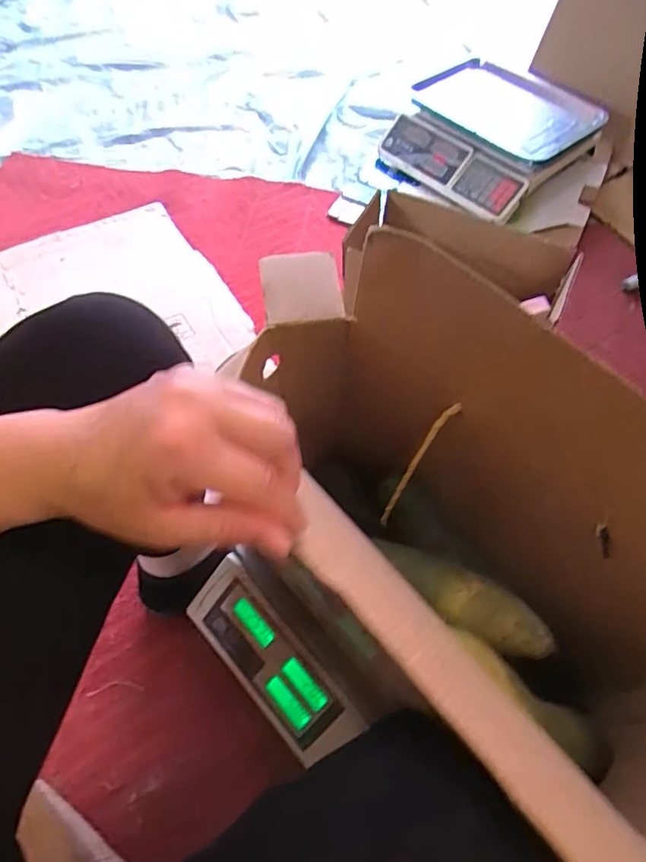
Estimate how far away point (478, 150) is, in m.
1.086
